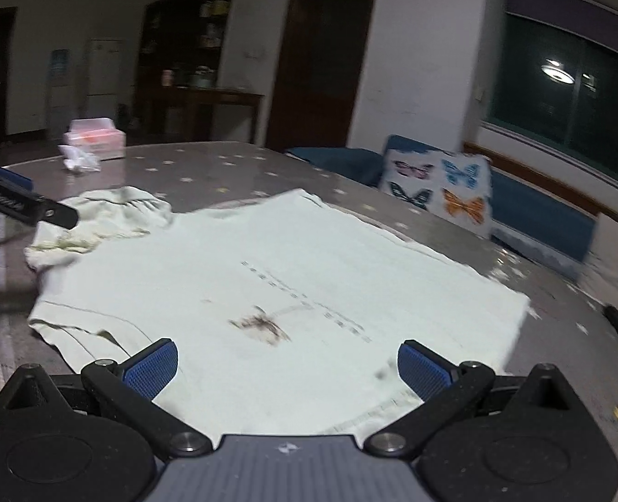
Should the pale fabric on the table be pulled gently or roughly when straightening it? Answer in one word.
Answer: Gently
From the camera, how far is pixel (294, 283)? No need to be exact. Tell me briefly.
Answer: 32 centimeters.
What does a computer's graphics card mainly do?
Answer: It processes and produces the images shown on the screen.
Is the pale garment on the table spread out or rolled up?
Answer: It is mostly spread out, with some wrinkles and a bunched part on the left.
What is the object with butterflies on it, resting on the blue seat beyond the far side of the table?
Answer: It is a cushion.
